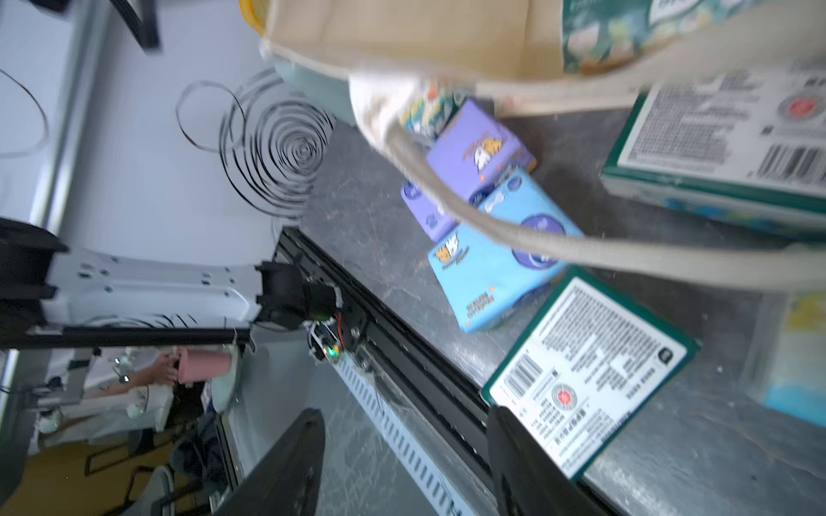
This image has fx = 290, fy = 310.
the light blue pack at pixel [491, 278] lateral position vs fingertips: Right by 8.3 cm.
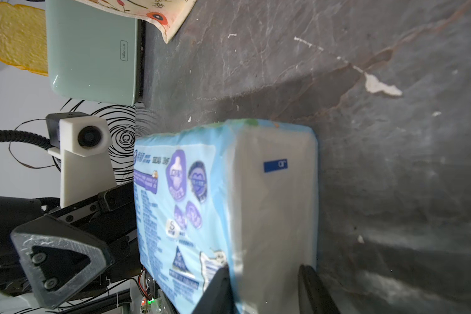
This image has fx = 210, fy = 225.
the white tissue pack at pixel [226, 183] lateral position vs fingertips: Left by 1.5 cm.
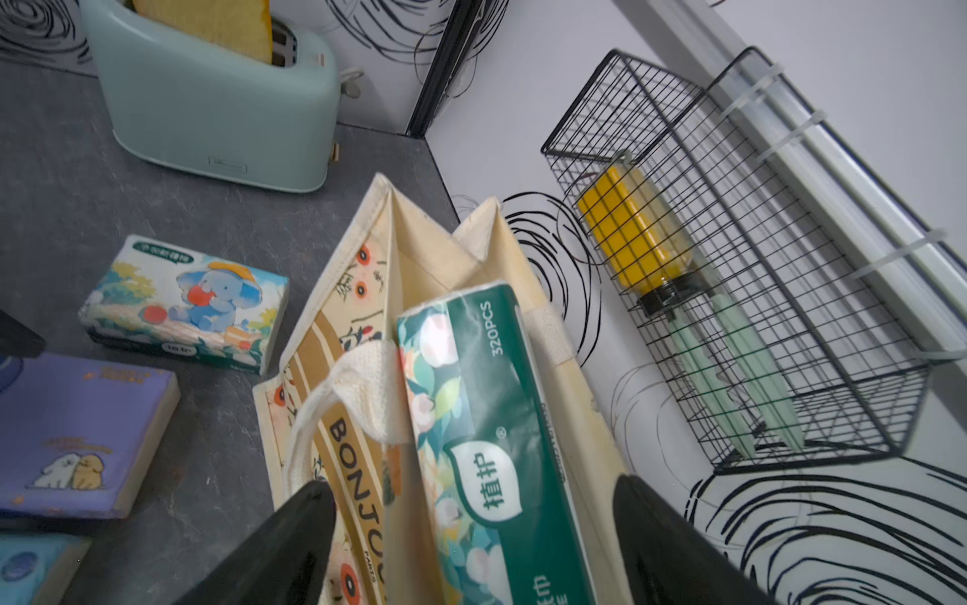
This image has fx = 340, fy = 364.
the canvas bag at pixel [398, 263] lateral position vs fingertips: Left by 3.7 cm.
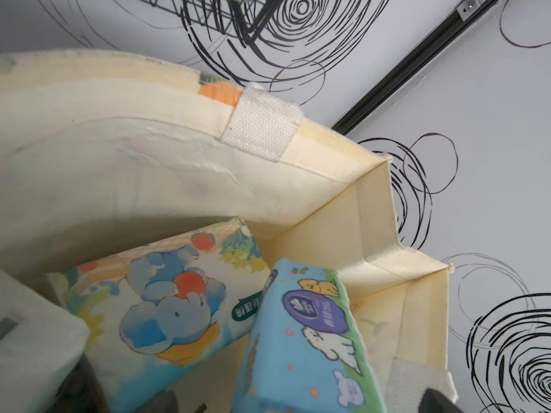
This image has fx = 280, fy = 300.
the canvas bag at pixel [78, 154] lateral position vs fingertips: Left by 9.0 cm.
